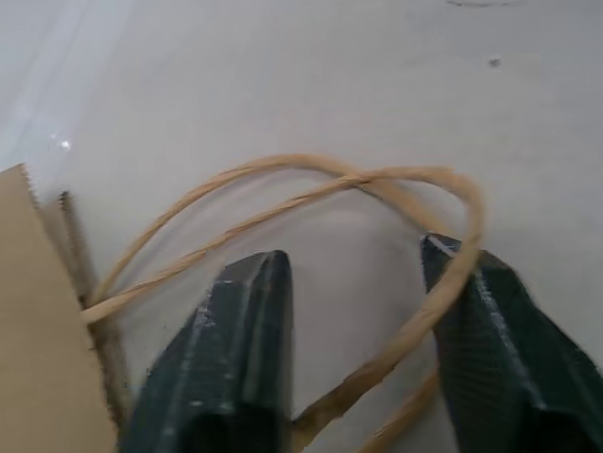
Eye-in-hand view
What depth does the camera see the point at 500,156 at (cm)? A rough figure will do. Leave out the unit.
11

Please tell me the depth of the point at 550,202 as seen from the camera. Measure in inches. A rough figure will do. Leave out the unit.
4

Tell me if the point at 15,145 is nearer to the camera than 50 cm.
yes

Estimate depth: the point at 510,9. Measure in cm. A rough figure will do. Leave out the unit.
13

